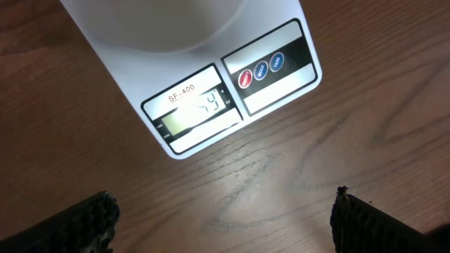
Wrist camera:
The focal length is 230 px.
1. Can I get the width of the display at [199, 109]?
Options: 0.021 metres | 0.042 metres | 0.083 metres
0.021 metres
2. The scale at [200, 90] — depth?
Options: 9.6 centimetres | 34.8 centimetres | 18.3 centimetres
18.3 centimetres
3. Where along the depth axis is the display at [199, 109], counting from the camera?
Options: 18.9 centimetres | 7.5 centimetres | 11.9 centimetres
18.9 centimetres
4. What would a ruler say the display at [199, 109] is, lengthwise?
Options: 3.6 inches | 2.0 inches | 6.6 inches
2.0 inches
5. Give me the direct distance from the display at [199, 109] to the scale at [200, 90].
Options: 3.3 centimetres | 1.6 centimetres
1.6 centimetres
